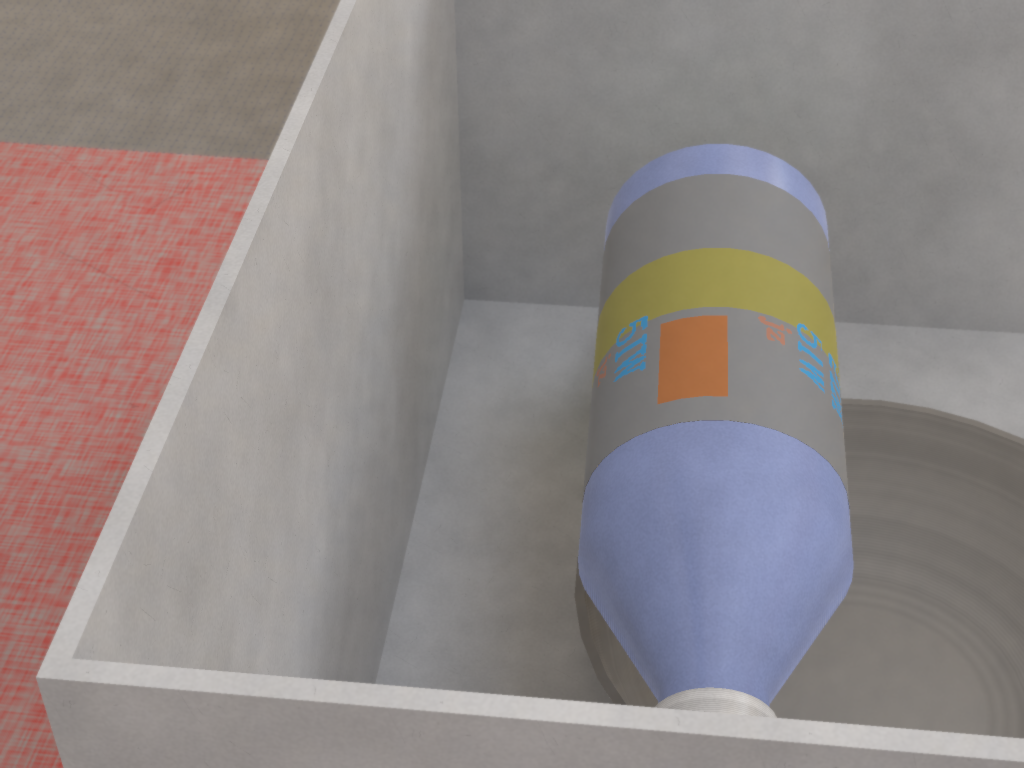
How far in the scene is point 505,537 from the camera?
22.04 inches

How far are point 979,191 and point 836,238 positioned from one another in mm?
58

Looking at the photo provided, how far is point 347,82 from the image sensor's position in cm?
40.4

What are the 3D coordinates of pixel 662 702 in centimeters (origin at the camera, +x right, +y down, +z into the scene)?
(3.5, 7.3, 35.7)

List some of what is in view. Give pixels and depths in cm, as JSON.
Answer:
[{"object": "bottle", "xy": [716, 430], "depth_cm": 38.2}]

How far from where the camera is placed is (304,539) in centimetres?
38.9

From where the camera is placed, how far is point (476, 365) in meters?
0.64

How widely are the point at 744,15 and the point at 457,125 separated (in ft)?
0.39

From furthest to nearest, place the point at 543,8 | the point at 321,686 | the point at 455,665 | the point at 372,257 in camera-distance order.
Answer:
the point at 543,8, the point at 455,665, the point at 372,257, the point at 321,686

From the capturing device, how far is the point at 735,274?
42.4cm

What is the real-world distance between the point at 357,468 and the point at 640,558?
11.1cm

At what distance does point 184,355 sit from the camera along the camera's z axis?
0.29 metres

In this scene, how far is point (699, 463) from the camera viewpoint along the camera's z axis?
1.231ft

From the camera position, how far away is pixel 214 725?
23.4 centimetres

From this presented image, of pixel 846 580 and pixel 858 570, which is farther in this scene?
pixel 858 570

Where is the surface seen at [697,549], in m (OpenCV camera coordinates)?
(0.044, 0.039, 0.367)

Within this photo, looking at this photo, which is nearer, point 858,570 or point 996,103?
point 858,570

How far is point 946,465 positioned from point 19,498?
33.7 centimetres
